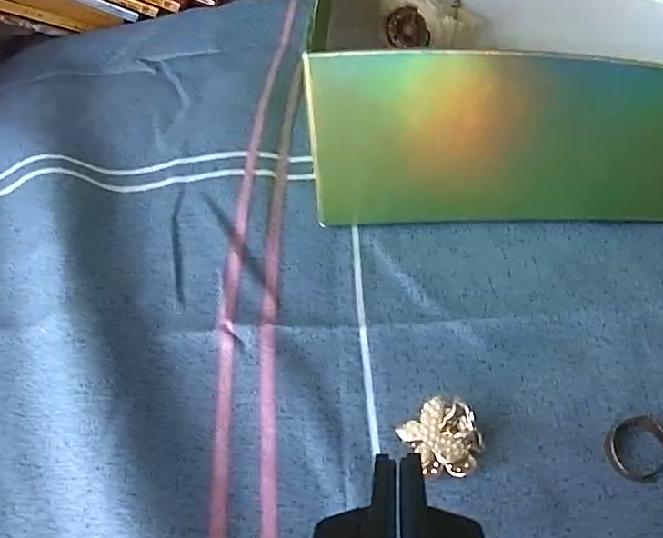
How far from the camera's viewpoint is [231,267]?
204 millimetres

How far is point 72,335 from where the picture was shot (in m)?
0.18

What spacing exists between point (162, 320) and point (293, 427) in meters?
0.07

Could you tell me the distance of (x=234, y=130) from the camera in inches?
10.57

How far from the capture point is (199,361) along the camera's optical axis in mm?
177

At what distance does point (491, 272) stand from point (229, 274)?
0.09 m

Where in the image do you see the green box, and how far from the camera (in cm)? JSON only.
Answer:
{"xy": [573, 151], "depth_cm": 18.1}

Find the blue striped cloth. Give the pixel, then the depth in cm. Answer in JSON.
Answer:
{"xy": [29, 314], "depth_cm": 19.8}

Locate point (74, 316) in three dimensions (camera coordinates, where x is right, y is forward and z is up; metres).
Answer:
(-0.095, 0.191, -0.015)

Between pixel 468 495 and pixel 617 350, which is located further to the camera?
pixel 617 350

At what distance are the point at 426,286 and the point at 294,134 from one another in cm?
11.3

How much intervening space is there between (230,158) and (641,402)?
197 millimetres

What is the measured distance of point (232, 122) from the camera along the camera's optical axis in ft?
0.90

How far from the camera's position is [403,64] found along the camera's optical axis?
0.16 m

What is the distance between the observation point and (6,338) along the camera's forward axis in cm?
19.2

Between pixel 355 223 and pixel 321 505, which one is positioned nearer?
pixel 321 505

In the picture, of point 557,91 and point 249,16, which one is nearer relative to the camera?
point 557,91

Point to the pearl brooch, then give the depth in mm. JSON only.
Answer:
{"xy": [441, 437], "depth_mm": 140}

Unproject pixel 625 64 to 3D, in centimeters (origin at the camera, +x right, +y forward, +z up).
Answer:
(9.2, 15.4, 6.9)

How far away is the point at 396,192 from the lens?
200 mm
